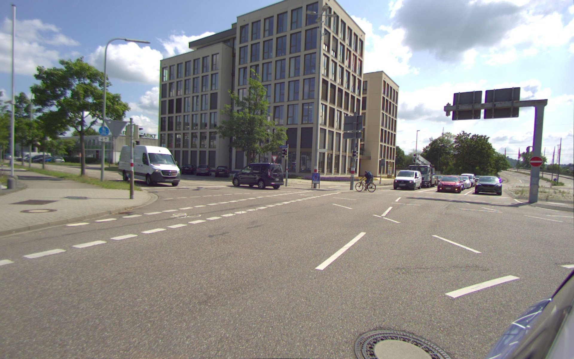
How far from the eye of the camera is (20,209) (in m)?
8.17

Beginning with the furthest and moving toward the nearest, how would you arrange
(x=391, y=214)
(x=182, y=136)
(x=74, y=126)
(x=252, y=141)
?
(x=182, y=136) → (x=252, y=141) → (x=74, y=126) → (x=391, y=214)

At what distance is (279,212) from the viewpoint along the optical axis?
9937mm

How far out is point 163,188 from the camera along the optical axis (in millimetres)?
17609

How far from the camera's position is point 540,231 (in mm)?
7847

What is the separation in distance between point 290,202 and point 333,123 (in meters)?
36.6

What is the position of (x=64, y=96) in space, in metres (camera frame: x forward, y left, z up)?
(20.24, 14.93, 5.23)

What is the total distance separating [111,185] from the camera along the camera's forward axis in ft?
51.8

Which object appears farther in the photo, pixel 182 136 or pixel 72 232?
pixel 182 136

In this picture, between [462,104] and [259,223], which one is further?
[462,104]

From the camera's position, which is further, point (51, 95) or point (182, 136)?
point (182, 136)

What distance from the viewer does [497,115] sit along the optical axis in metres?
19.0

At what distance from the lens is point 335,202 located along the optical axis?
43.9 ft

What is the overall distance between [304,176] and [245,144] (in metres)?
10.3

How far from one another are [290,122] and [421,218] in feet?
128

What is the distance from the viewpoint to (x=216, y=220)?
26.9 ft

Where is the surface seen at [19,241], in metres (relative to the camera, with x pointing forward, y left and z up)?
(5.41, 4.81, -1.15)

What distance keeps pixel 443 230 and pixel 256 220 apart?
491cm

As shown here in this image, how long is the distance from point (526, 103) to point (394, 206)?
12.1 m

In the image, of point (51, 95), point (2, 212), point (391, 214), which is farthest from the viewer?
point (51, 95)

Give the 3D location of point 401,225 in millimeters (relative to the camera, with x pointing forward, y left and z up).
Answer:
(8082, -3218, -1300)

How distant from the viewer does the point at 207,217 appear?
8582 mm

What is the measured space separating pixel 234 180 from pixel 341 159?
30.6 metres
